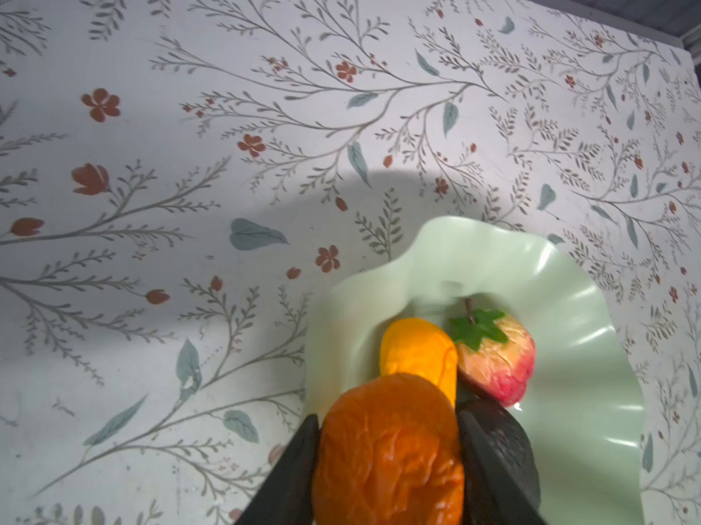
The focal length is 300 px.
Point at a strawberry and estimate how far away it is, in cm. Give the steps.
Pixel: (495, 345)
Endpoints: (469, 383), (512, 317)
Size in pixels = √((512 − 469)² + (383 − 317)²) = 79 px
True size ≈ 4.7 cm
Depth = focal length × true size ÷ size in pixels = 300 × 4.7 ÷ 79 = 17.8 cm
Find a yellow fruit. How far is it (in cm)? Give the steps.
Pixel: (416, 347)
Endpoints: (382, 339), (456, 370)
Size in pixels = √((456 − 382)² + (370 − 339)²) = 80 px
True size ≈ 4.4 cm
Depth = focal length × true size ÷ size in pixels = 300 × 4.4 ÷ 80 = 16.5 cm
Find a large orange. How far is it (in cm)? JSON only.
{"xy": [390, 476], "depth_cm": 7.1}
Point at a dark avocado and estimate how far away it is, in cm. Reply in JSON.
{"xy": [504, 432], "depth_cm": 16.1}
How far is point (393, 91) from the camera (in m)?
0.232
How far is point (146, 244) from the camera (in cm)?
15.7
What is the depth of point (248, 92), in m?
0.189
